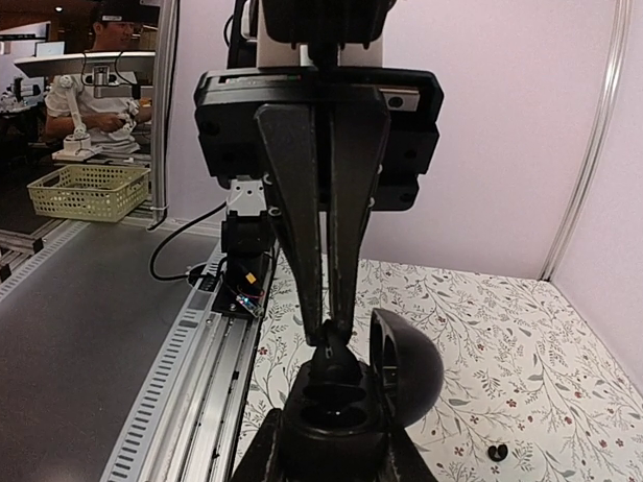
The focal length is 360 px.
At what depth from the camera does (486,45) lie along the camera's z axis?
2.039ft

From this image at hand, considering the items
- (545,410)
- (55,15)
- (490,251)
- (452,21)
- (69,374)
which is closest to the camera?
(69,374)

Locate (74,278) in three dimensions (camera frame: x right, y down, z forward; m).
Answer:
(-0.452, 0.068, 0.543)

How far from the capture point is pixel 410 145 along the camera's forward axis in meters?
0.148

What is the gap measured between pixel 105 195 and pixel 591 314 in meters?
1.173

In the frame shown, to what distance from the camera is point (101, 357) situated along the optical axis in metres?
0.408

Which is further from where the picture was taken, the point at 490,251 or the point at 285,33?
the point at 490,251

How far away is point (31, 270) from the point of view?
52.9 cm

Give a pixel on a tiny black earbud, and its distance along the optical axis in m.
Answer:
(336, 363), 0.096 m

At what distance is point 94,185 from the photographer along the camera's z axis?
34.95 inches

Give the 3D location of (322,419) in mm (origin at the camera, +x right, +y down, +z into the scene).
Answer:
(0, 42, 77)

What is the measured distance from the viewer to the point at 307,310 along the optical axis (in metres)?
0.104

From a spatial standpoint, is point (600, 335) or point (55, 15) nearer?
point (600, 335)

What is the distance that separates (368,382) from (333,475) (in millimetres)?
31

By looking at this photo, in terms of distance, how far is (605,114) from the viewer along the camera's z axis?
0.640 m

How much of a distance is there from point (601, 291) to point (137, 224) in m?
1.095

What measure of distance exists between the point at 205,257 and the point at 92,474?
47.3cm

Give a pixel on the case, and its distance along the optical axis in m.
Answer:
[340,435], 0.069 m

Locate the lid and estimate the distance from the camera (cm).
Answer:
(410, 369), 9.2 cm

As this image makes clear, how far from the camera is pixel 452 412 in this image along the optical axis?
1.382 feet
